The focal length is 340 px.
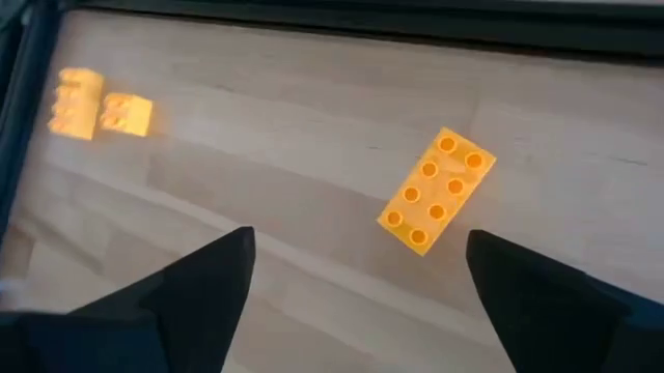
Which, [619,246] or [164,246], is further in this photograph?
[164,246]

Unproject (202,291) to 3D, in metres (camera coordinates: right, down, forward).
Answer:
(-0.027, 0.023, 0.072)

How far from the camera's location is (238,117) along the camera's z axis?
0.257 m

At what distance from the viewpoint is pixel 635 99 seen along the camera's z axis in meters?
0.163

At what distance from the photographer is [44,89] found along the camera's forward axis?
368mm

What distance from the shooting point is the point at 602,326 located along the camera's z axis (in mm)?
61

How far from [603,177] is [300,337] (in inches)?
7.71

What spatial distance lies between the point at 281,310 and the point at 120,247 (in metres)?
0.171

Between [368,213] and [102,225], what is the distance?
257 millimetres

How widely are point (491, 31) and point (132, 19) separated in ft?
1.032

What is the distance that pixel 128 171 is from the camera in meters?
0.303

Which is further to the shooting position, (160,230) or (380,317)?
(160,230)

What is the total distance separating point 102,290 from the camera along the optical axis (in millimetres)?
304

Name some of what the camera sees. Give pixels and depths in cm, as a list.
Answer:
- yellow eight-stud block (438,191): 17.9 cm

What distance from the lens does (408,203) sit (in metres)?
0.184

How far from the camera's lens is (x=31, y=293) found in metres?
0.347

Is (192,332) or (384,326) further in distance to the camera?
(384,326)

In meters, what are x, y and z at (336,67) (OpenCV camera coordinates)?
(0.005, -0.079, 0.227)
